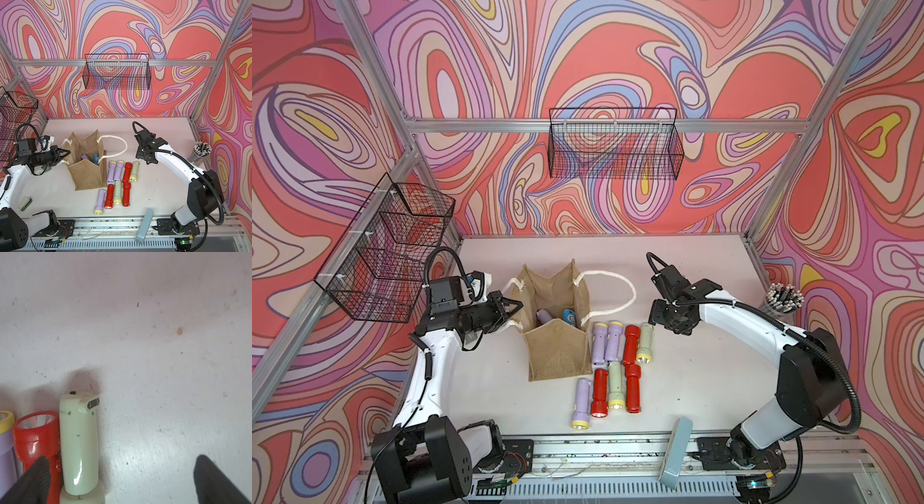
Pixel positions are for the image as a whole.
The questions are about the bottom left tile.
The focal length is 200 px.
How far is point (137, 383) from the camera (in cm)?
21.5
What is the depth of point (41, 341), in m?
0.223
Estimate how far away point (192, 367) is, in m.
0.210
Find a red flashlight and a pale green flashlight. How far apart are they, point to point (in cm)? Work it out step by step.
Red flashlight: at (36, 437), depth: about 18.6 cm
Pale green flashlight: at (78, 447), depth: about 18.8 cm
Gap across the image: about 4.0 cm
Depth gap = 18.8 - 18.6 = 0.2 cm
Straight-line distance = sqrt(gap across the image^2 + depth gap^2) = sqrt(4.0^2 + 0.2^2) = 4.0 cm
